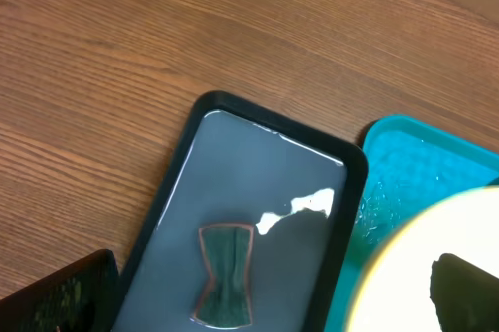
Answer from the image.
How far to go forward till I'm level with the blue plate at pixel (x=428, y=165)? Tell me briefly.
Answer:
Estimated 27.3 cm.
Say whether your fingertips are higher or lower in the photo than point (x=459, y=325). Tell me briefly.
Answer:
The fingertips are higher in the photo.
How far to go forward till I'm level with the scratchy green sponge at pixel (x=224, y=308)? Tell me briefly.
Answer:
Estimated 14.3 cm.
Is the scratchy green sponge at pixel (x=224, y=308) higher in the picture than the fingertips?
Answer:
No.
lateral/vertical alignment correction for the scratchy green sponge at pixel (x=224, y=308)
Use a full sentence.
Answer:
4.9 cm to the left and 19.9 cm down should do it.
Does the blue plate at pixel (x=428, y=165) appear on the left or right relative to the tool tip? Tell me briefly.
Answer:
Hmm, right.
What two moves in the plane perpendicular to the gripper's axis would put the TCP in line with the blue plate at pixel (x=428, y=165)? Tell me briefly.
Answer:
Shift 18.3 cm to the right and 11.3 cm down.
